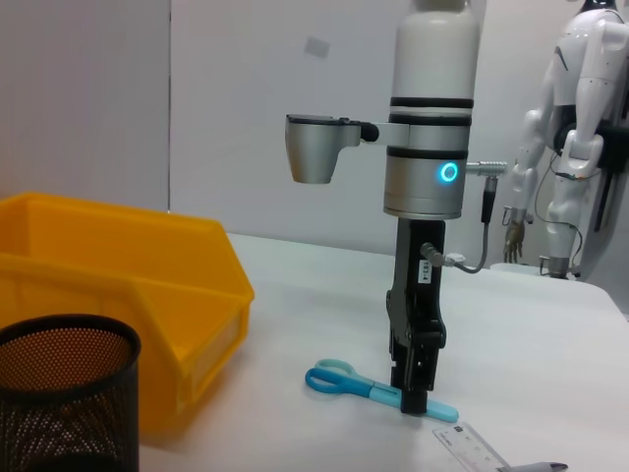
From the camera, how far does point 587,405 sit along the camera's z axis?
0.499 meters

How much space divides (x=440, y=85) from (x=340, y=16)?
43.6 cm

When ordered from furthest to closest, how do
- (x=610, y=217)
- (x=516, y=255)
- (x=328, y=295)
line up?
(x=516, y=255), (x=610, y=217), (x=328, y=295)

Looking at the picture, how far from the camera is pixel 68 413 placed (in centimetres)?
28.8

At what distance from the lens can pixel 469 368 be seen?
0.544 meters

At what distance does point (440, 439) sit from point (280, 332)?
0.647 ft

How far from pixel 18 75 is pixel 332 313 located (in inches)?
14.57

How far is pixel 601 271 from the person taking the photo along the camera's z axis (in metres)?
1.976

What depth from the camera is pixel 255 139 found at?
0.828 m

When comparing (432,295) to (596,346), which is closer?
(432,295)

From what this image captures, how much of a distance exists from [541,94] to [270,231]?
1.613 metres

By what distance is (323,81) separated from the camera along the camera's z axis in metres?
0.789

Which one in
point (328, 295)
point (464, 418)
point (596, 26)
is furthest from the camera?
point (596, 26)

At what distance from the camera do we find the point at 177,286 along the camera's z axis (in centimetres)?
51.7

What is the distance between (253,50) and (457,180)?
0.481 metres

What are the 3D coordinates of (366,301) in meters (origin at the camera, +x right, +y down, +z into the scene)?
(0.066, 0.071, 0.673)

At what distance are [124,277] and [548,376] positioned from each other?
384 mm

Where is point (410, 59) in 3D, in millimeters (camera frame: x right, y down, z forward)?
(63, -111, 372)

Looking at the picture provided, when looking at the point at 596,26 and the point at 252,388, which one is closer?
the point at 252,388

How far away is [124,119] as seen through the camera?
0.712 m

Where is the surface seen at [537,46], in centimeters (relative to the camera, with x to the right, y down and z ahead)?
(85.4, -71.6, 225.2)

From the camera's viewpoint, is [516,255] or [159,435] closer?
[159,435]

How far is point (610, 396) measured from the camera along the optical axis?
51.6 centimetres
